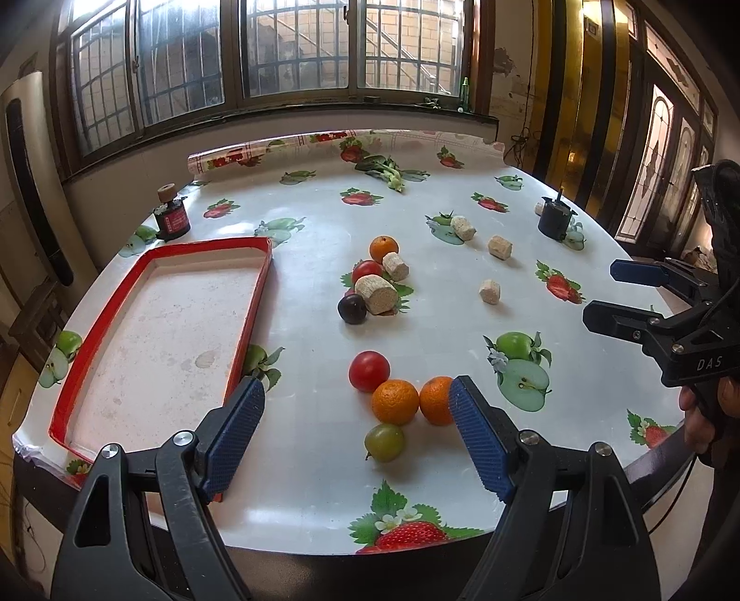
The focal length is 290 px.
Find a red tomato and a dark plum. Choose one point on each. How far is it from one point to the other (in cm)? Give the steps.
Red tomato: at (366, 271), depth: about 30.2 cm
Dark plum: at (352, 309), depth: about 26.8 cm
Gap across the image: about 4.3 cm
Depth gap = 30.2 - 26.8 = 3.4 cm
Total distance = sqrt(gap across the image^2 + depth gap^2) = sqrt(4.3^2 + 3.4^2) = 5.5 cm
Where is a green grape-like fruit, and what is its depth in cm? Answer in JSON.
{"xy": [384, 442], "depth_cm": 17.3}
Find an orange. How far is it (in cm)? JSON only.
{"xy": [383, 248], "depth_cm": 33.4}
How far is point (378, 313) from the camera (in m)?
0.29
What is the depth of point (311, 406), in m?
0.21
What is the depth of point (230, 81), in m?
1.06
